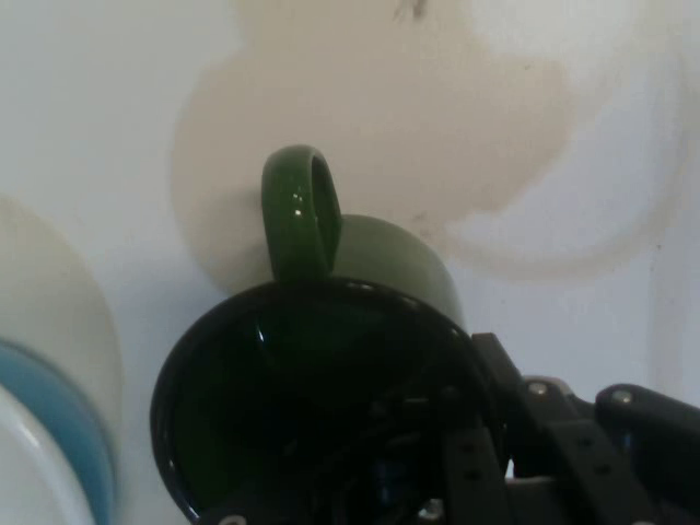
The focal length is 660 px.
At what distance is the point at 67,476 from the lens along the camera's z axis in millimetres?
212

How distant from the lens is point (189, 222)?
0.785ft

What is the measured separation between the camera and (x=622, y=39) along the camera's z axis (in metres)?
0.22

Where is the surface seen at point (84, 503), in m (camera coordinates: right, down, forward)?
(-0.085, 0.078, 0.214)

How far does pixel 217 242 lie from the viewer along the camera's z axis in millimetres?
240

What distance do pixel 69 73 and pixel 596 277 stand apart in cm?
19.9

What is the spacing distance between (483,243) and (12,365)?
17.6cm

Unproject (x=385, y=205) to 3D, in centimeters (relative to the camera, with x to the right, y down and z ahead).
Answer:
(1.2, -2.0, 23.5)

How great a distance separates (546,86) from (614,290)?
0.249 ft

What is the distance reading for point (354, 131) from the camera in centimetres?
23.1

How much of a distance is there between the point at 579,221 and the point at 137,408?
17.8 cm

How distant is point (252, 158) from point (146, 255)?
53 millimetres

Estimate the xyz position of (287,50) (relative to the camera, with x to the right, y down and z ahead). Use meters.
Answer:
(-0.022, -0.072, 0.228)

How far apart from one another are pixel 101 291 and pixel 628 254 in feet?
0.63

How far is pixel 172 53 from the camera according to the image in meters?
0.23

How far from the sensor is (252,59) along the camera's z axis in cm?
22.9

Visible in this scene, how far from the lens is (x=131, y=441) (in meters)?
0.26

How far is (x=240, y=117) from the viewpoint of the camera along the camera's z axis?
0.23 m
